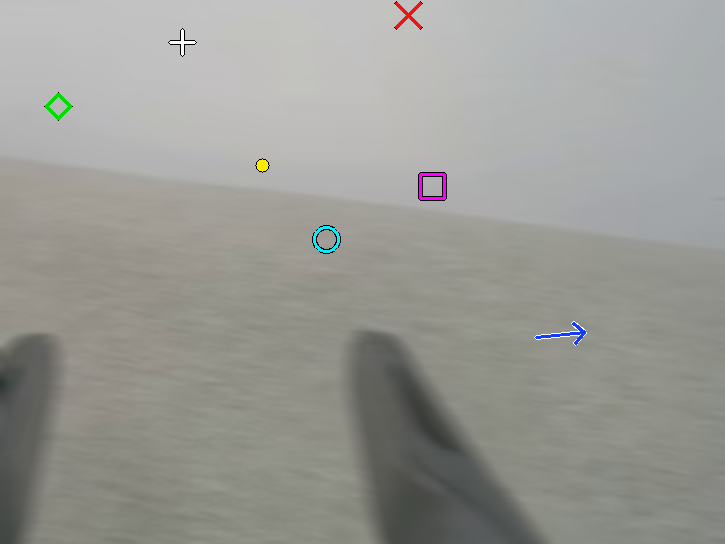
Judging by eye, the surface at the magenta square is fifty centimetres from the camera.
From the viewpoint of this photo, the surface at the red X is forty-four centimetres away.
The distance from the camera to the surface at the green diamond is fifty centimetres.
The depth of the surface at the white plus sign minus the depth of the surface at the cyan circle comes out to sixteen centimetres.
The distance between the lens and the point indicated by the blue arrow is twenty-seven centimetres.
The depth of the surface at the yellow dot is fifty-one centimetres.
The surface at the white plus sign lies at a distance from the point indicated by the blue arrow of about thirty-two centimetres.
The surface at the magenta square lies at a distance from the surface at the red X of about twelve centimetres.
